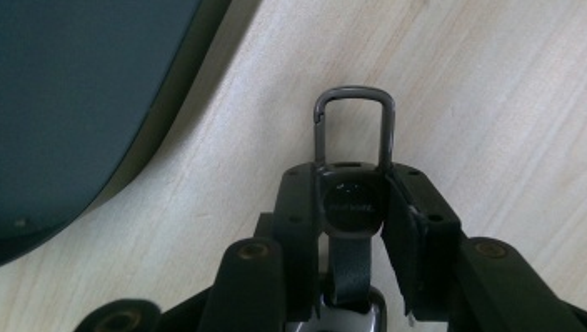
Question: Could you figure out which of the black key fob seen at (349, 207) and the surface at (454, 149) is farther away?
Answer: the surface at (454, 149)

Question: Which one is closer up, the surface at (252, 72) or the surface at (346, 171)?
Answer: the surface at (346, 171)

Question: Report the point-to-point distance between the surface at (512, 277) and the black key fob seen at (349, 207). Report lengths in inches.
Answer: 1.6 in

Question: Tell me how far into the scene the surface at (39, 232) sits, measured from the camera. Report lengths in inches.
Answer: 4.8 in

